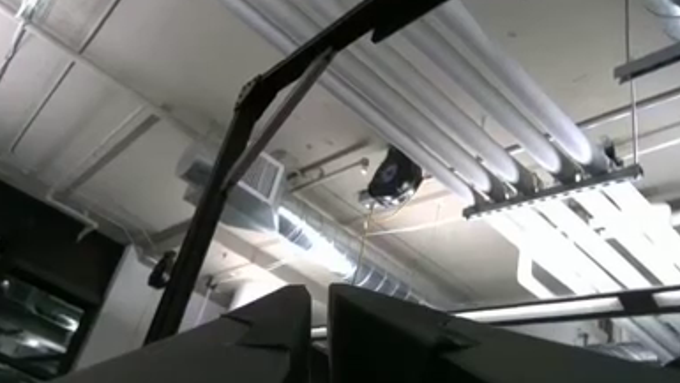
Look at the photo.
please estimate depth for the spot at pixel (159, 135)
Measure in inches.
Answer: Around 141.8 in.
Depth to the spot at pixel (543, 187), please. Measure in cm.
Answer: I'd say 246.9 cm.
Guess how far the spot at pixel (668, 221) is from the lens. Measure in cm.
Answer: Approximately 254.0 cm.
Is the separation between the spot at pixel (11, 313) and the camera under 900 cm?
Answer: yes
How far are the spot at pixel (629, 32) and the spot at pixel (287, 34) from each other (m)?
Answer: Roughly 1.195 m in a straight line.
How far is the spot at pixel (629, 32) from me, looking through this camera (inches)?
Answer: Approximately 84.1 in.
